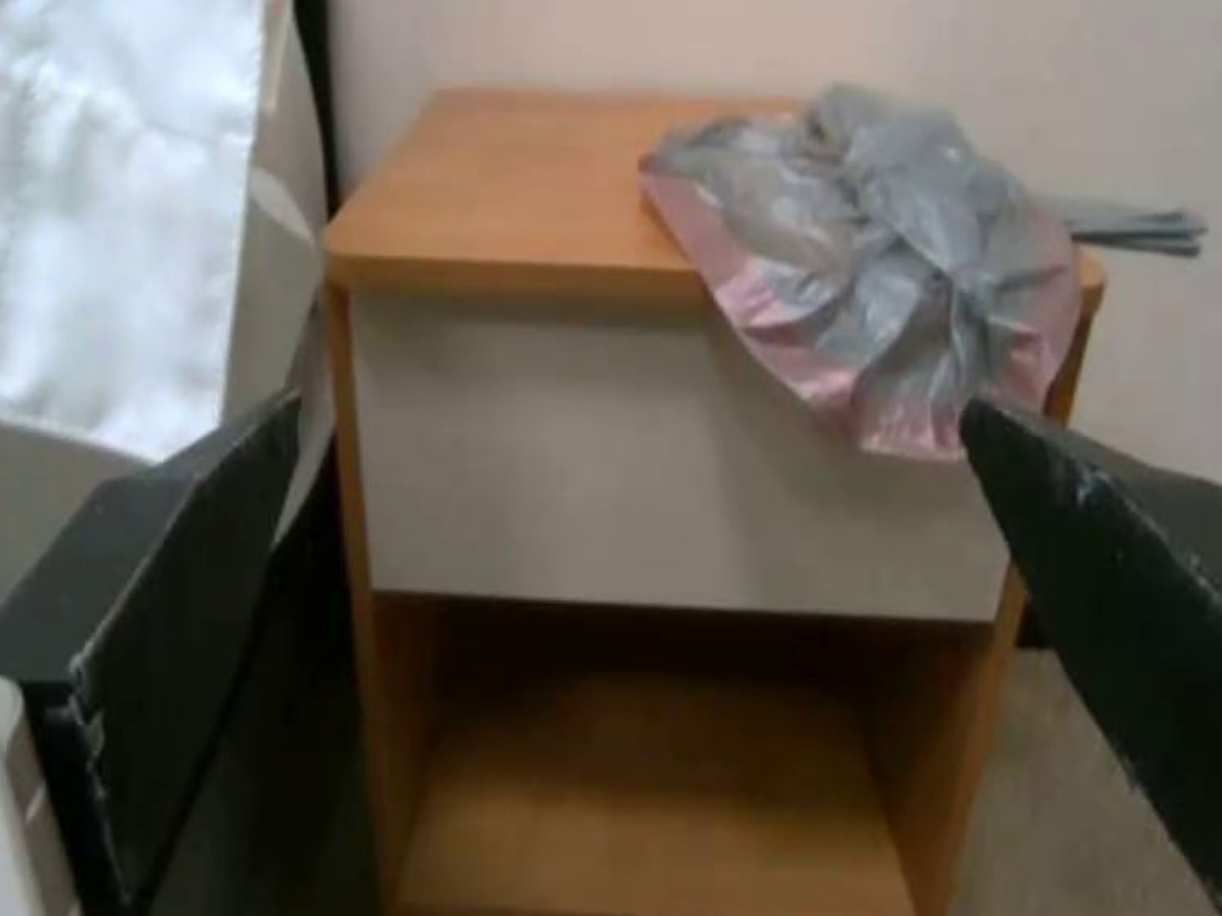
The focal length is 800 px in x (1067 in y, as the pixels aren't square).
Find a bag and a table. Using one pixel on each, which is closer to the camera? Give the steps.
Bag: pixel (885, 252), depth ≈ 37.3 cm
Table: pixel (506, 195), depth ≈ 46.7 cm
Depths: 37.3 < 46.7
Closer to the camera: bag
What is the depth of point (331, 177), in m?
0.73
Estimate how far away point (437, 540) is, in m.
0.46
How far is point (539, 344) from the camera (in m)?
0.42
